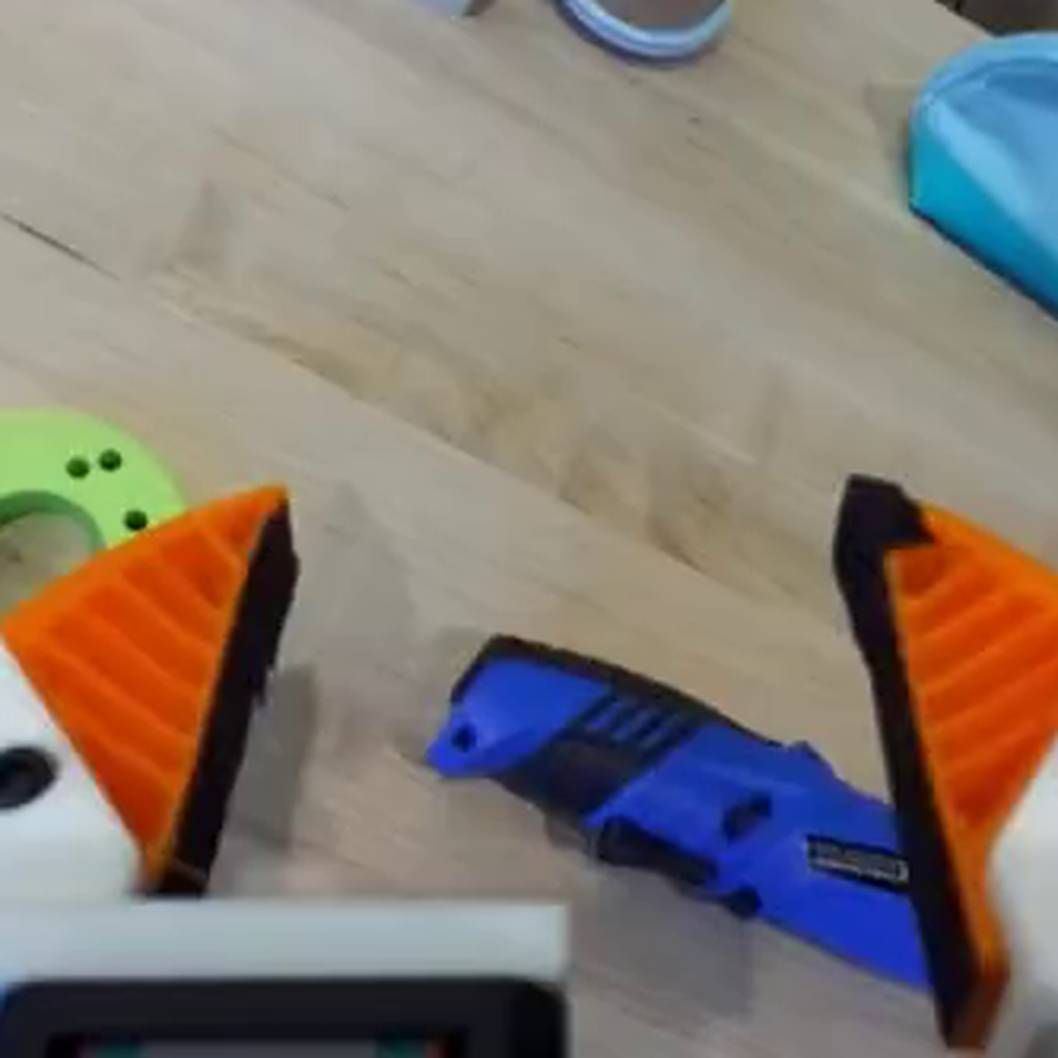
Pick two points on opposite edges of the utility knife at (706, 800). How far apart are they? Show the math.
Real size ≈ 4.7 cm
Edges: (674, 880), (738, 725)
Size in pixels = √((738 − 674)² + (880 − 725)²) = 168 px
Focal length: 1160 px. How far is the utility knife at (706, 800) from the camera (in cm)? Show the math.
Depth = focal length × real size ÷ size in pixels = 1160 × 4.7 ÷ 168 = 32.5 cm
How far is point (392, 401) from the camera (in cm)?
38.0
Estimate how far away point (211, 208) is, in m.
0.38
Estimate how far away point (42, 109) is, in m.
0.38
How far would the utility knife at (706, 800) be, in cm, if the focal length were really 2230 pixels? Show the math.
Depth = focal length × real size ÷ size in pixels = 2230 × 4.7 ÷ 168 = 62.4 cm
